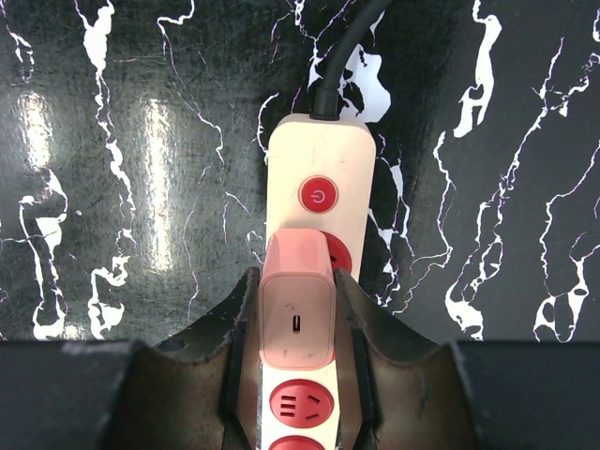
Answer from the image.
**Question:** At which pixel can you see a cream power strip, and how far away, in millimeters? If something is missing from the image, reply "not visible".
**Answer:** (319, 155), 154 millimetres

